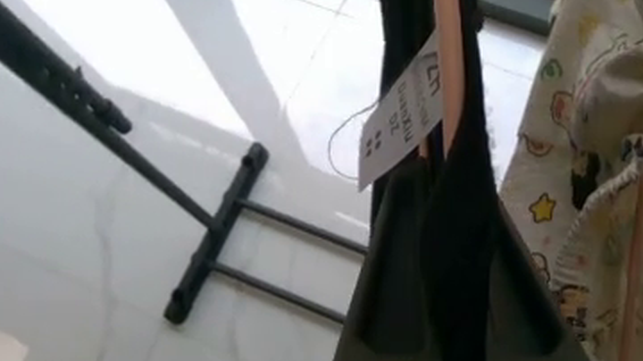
Estimate the distance between the camera and point (174, 336).
1.26 metres.
dist point (120, 233) to point (174, 336)?
0.28 metres.
Estimate depth: point (518, 45).
1.36 metres.
Along the viewing direction, how far away is point (75, 192)?
1.43 metres.
What distance is point (143, 243) from the camera at?
1.35 metres.
At what distance from the camera does point (267, 108) appear?
1.41 metres.
What's the depth of point (120, 233) in this frame?
1.37 metres.
need distance point (267, 108) to point (75, 192)
0.49 metres.
